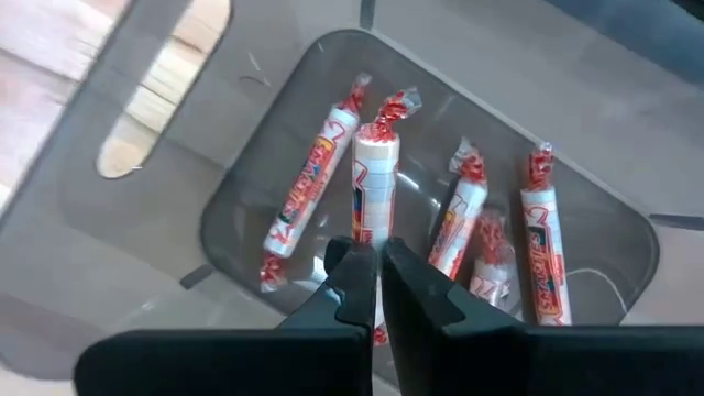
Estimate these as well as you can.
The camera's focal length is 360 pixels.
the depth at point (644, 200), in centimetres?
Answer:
The camera is 15 cm from point (644, 200).
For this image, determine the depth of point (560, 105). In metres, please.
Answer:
About 0.15 m.
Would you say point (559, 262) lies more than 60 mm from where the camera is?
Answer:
Yes
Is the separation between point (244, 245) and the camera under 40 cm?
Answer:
Yes
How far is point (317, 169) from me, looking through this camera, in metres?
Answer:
The depth is 0.14 m.
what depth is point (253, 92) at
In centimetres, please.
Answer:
I'd estimate 16 cm.
